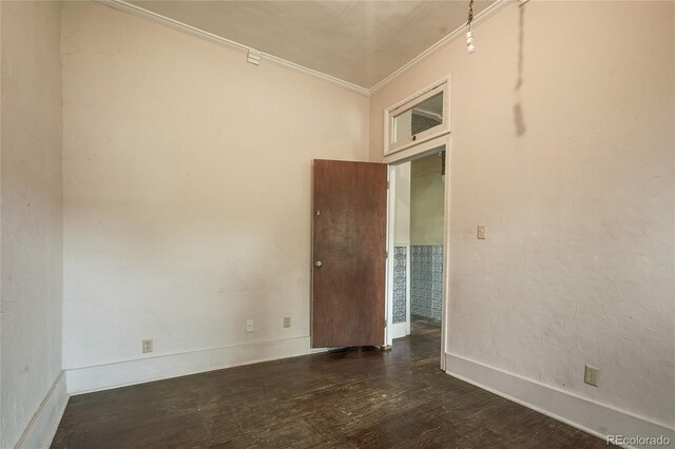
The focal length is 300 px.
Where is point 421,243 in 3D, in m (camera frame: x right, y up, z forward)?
(1.37, -0.32, 4.89)

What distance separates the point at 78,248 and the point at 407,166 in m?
3.34

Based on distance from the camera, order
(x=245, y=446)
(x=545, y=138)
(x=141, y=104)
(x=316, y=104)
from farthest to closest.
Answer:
(x=316, y=104), (x=141, y=104), (x=545, y=138), (x=245, y=446)

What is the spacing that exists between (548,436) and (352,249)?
206 centimetres

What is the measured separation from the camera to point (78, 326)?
223 cm

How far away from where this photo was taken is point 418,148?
3010 mm

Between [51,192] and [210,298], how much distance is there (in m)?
1.36

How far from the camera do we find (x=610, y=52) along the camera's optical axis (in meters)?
1.78

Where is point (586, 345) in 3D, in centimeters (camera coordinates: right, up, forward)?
(153, -74, 184)

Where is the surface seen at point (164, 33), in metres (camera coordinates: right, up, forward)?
(-1.48, 1.63, 2.56)

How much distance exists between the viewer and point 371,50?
2.90 metres

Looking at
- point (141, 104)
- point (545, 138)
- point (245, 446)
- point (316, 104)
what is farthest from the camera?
point (316, 104)

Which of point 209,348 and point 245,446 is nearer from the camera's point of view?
point 245,446

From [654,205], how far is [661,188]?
92mm

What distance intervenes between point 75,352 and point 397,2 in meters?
3.58

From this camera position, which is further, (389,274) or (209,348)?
(389,274)

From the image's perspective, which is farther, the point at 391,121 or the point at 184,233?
the point at 391,121

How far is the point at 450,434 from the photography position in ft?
5.87

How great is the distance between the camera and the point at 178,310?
2.57m

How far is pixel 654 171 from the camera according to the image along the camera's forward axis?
161cm

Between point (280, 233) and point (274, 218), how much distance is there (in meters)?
0.16

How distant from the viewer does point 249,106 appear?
9.66 feet

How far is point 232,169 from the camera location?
112 inches
